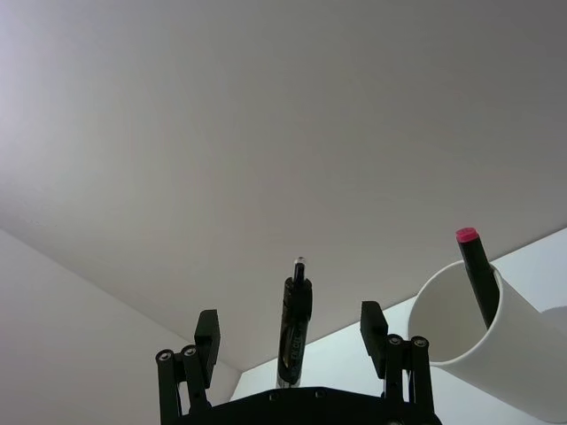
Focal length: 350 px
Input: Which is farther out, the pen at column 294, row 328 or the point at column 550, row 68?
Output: point at column 550, row 68
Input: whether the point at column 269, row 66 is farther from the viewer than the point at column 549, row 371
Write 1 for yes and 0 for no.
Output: 1
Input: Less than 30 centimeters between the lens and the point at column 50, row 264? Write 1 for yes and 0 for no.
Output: 0
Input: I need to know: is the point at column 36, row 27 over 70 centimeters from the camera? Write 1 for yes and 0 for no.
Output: 0
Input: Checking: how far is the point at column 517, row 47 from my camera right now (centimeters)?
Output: 25.9
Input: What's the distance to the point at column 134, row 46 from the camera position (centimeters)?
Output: 36.0
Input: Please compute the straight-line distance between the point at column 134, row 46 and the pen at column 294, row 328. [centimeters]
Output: 34.3
